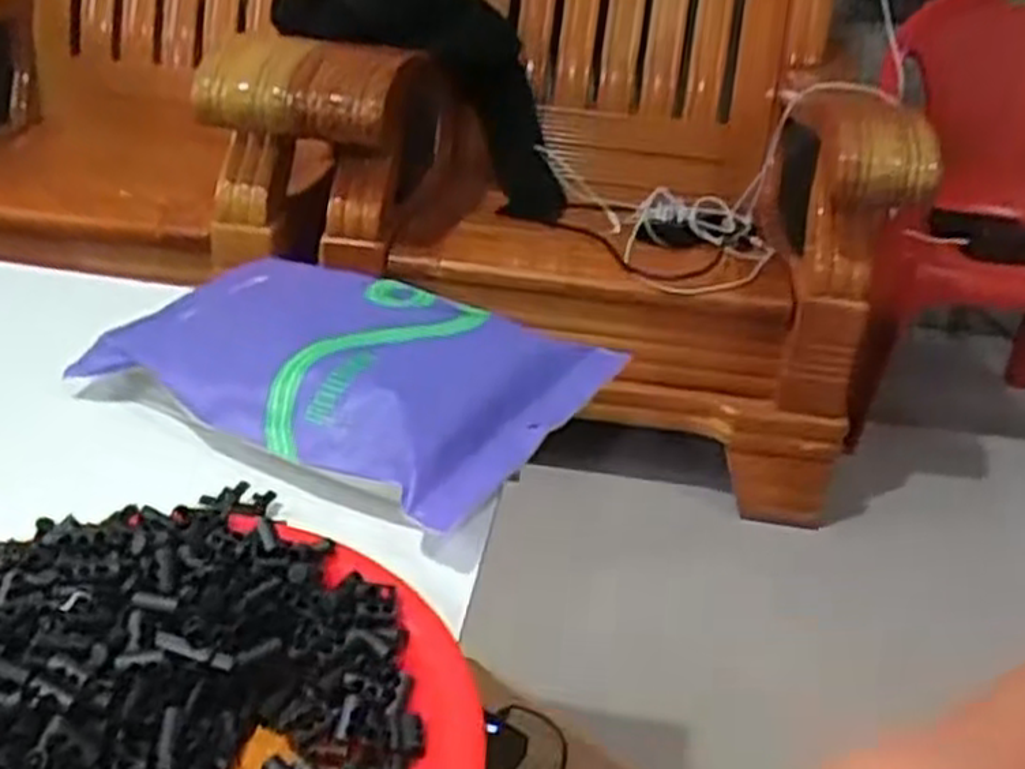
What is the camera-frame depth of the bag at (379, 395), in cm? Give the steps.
Edges: (65, 377), (627, 356)
True size parallel to the image plane ≈ 34.8 cm
Size in the image = sqrt((627 - 65)^2 + (377 - 356)^2) = 562 px
Focal length ≈ 980 px
Distance from the camera = focal length * true size / size in the image = 980 * 34.8 / 562 = 60.7 cm
